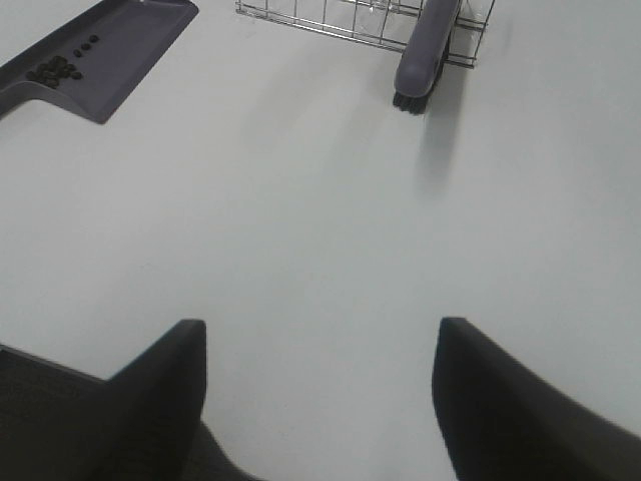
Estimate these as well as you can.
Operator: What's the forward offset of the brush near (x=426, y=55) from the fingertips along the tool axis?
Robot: That'd be 32.5 centimetres.
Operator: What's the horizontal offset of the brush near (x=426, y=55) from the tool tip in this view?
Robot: Something like 9.2 centimetres right.
